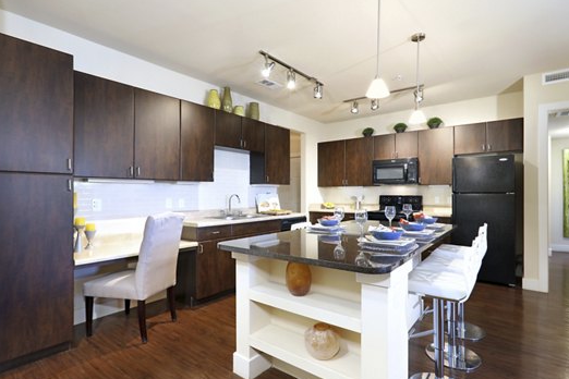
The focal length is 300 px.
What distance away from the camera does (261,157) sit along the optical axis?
433 centimetres

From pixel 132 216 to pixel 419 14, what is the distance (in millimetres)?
3180

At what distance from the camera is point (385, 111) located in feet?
16.7

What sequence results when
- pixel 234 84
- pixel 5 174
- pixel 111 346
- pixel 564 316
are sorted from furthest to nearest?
pixel 234 84, pixel 564 316, pixel 111 346, pixel 5 174

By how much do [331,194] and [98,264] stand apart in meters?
4.25

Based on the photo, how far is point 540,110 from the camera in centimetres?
351

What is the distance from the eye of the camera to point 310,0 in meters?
2.23

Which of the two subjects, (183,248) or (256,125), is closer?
(183,248)

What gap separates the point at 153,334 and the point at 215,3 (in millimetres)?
2662

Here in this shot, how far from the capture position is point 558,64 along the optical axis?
326cm

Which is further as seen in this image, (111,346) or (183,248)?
(183,248)

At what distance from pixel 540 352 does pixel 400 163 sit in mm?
3040

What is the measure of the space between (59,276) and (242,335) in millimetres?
1398

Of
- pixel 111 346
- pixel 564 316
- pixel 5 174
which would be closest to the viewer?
pixel 5 174

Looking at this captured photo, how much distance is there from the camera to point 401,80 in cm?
369

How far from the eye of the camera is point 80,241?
253 centimetres

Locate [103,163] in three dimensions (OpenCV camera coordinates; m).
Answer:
(-1.56, -0.22, 2.64)

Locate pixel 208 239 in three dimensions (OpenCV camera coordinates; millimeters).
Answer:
(-788, 519, 3169)

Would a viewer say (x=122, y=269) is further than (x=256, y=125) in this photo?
No

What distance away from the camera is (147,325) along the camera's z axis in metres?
2.71

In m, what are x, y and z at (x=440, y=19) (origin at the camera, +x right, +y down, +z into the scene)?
(1.25, -1.36, 2.42)

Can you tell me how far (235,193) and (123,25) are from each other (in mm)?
2319

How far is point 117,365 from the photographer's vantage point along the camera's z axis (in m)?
2.07
